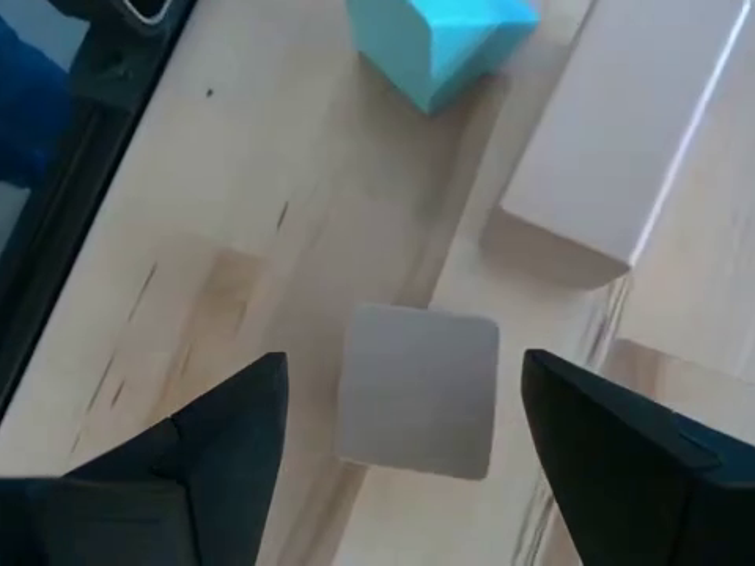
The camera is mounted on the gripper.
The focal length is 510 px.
If the camera had to dodge the wood bar at [629, 134], which way should it dodge, right or left?
left
If a vertical line is drawn on the image halfway between the wood bar at [629, 134] and the teal block at [444, 38], is the teal block at [444, 38] to its right or left?
left
In a Cartesian frame with y pointing up over the image, would subtracting the y of the plain wood cube at [419, 390] from the y of the teal block at [444, 38] give a positive or negative number?
positive
